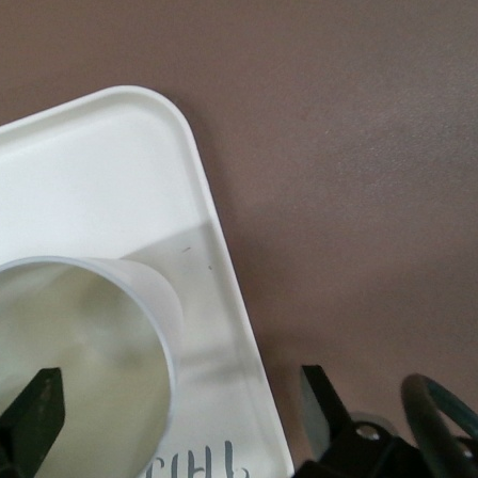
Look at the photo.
is it lined up with the tray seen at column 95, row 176 within 2 inches or not
Return a boolean.

False

is it lined up with the cup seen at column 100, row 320 within 0.73 inches or not
Return a boolean.

False

Along the viewing direction, how far away is the tray? Measure in inches.

Around 7.9 inches

Would moving the gripper 3 inches in its pointing direction leave it still before the cup? Return a boolean.

False

